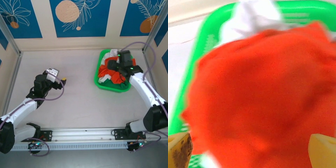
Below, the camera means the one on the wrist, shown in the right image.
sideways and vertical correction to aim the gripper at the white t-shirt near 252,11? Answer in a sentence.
Slide 0.5 centimetres right and 6.5 centimetres up.

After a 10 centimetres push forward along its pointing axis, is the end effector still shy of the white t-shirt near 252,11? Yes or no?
yes

